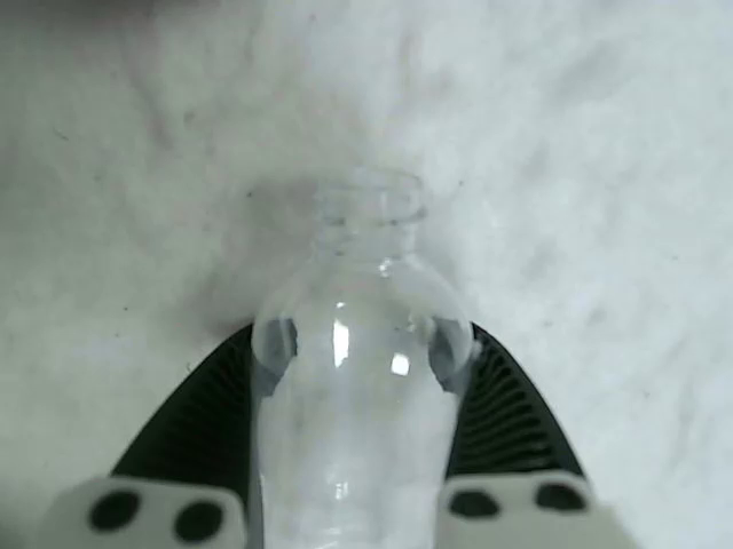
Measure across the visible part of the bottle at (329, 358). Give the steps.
Real span ≈ 5.5 cm
Opposite edges: (254, 358), (469, 358)
Apparent span = 469 - 254 = 215 px
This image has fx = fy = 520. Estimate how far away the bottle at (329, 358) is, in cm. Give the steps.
Distance = focal length × real span / apparent span = 520 × 5.5 / 215 = 13.3 cm
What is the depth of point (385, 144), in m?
0.126
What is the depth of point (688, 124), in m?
0.131
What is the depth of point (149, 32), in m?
0.115
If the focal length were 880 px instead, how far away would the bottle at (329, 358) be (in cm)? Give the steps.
Distance = focal length × real span / apparent span = 880 × 5.5 / 215 = 22.5 cm
